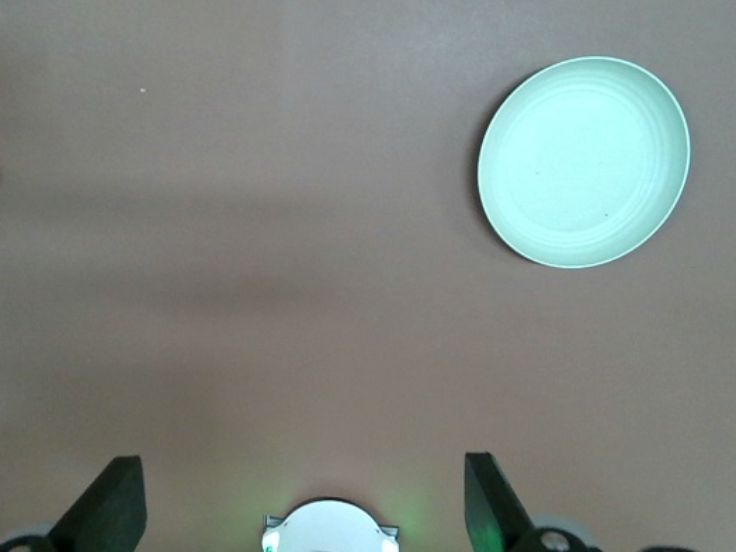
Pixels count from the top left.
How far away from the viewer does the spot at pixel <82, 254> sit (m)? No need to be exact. 0.63
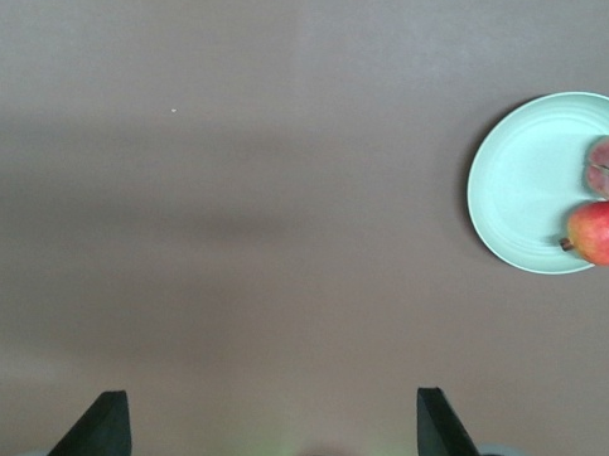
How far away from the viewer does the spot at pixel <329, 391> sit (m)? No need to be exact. 0.73
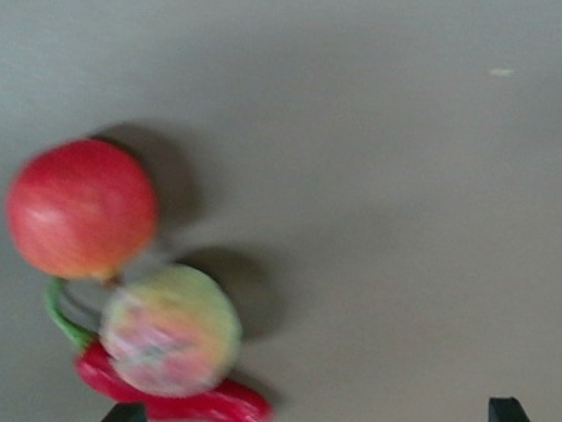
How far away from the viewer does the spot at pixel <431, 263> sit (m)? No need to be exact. 0.36
